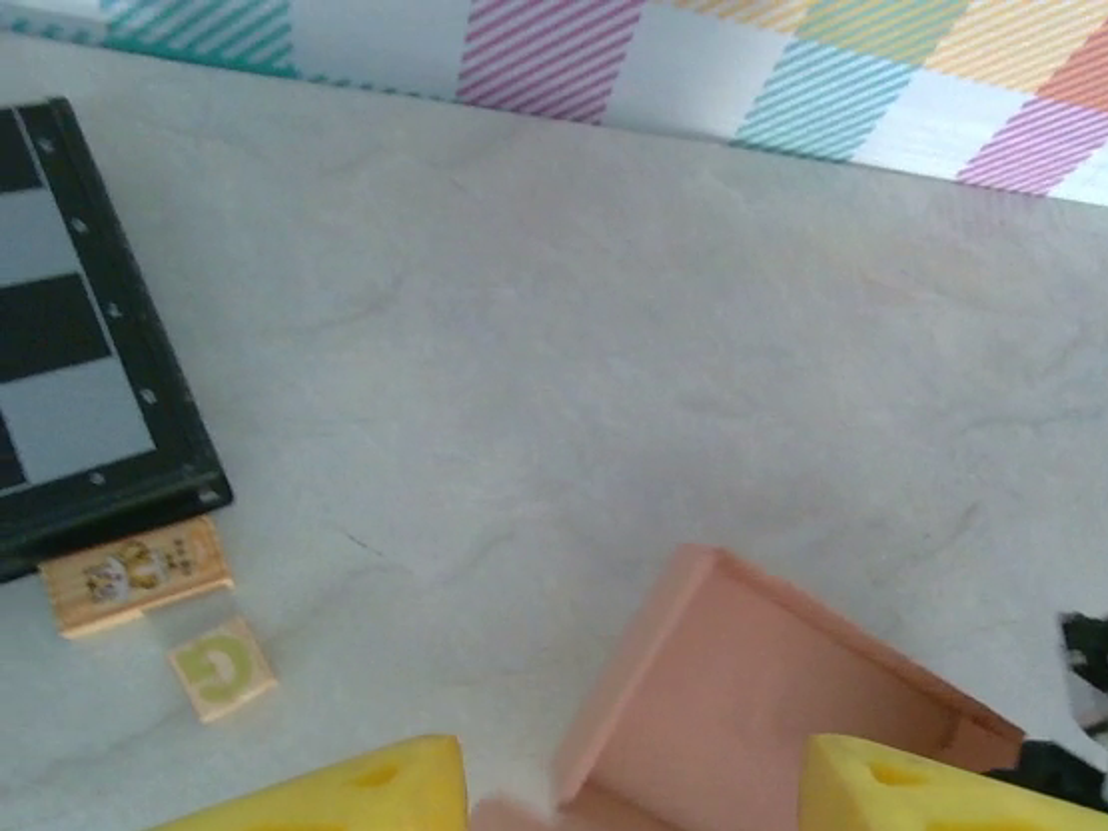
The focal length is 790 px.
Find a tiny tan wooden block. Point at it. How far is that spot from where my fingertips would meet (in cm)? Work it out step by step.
Where the fingertips would meet: pixel (634, 778), depth ≈ 9.3 cm
Tiny tan wooden block: pixel (220, 670), depth ≈ 30.0 cm
Forward = object depth - fingertip depth = 30.0 - 9.3 = 20.7 cm
Right of the fingertips ≈ -15.8 cm
Down from the fingertips ≈ 3.7 cm
Total distance = sqrt(forward^2 + right^2 + down^2) = sqrt(20.7^2 + (-15.8)^2 + 3.7^2) = 26.3 cm
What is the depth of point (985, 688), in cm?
42.9
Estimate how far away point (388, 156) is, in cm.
41.6
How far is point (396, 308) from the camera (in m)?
0.39
